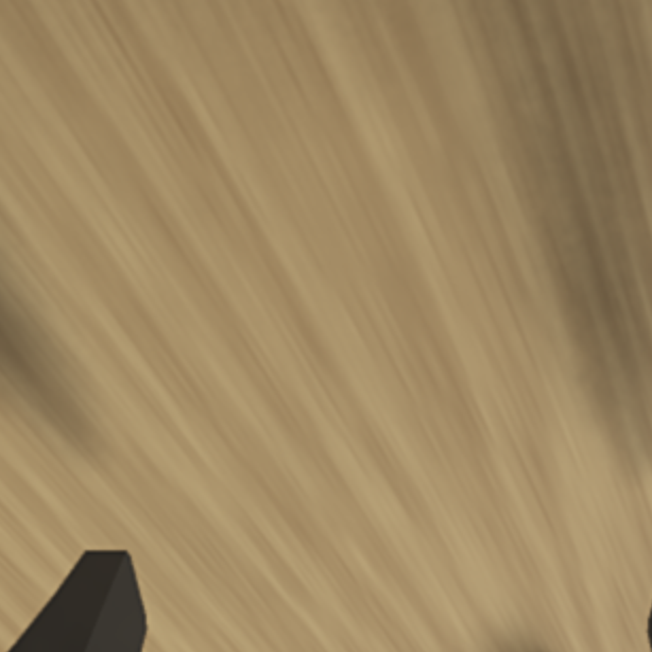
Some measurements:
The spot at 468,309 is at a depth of 10.6 centimetres.
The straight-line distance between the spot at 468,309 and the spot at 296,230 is 2.3 centimetres.
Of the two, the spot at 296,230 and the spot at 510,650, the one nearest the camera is the spot at 296,230.
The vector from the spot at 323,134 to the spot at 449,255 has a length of 2.1 centimetres.
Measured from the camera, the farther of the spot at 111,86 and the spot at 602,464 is the spot at 602,464.
